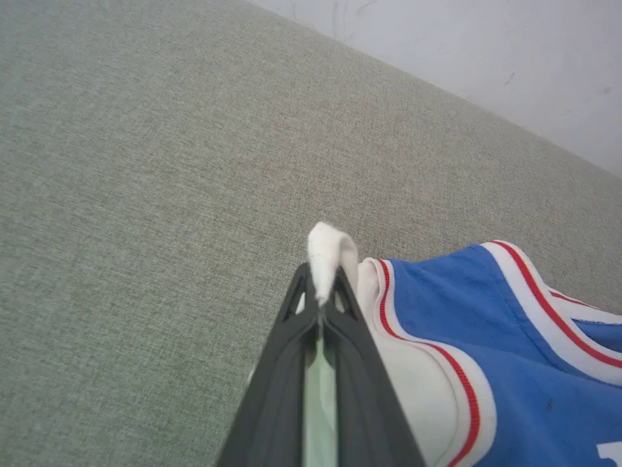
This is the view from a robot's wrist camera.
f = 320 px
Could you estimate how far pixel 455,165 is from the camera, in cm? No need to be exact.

25 centimetres

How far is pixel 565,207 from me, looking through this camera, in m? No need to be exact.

0.27 metres

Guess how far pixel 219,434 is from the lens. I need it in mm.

134 millimetres

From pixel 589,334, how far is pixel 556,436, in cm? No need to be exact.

7 centimetres

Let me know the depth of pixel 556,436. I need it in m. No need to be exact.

0.14 metres

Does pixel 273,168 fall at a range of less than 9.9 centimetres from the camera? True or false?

false

